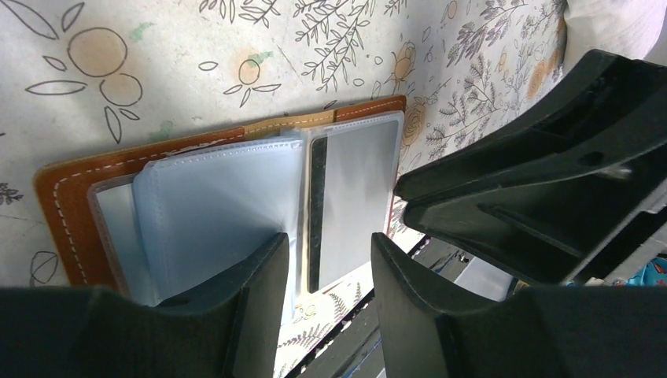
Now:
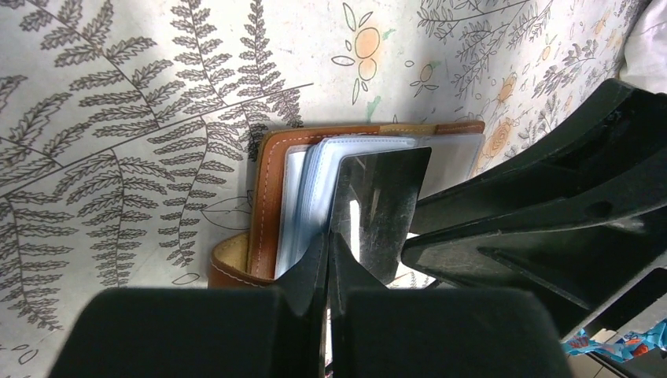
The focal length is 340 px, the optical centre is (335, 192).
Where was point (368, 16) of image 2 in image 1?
[77, 12]
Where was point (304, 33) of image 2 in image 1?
out of view
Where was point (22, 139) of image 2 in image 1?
out of view
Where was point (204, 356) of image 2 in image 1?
on the gripper
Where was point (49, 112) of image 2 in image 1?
out of view
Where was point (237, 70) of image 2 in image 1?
out of view
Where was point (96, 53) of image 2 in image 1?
out of view
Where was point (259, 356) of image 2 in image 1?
on the gripper
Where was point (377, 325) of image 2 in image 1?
on the gripper
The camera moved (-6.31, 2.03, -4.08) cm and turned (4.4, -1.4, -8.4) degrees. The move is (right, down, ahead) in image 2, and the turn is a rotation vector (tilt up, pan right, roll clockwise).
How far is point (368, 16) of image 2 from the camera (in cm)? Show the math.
Match in image 1: (77, 12)
Lens distortion: small
Without the rotation = (77, 12) rotated by (-4.4, 1.4, 8.4) degrees = (125, 14)
Parallax in x = 125 − 368 = -243 px
Pixels from centre = 125 − 335 = -210 px
Depth = (focal length × move right − pixels from centre × move ahead) ÷ parallax = (340 × (-6.31) − (-210) × (-4.08)) ÷ (-243) = (-2145.4 − 856.8) ÷ (-243) = -3002.2 ÷ (-243) = 12.4 cm
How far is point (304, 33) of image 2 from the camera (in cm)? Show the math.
Match in image 1: out of view, so can't triangulate
Estimated depth ≈ 10.9 cm
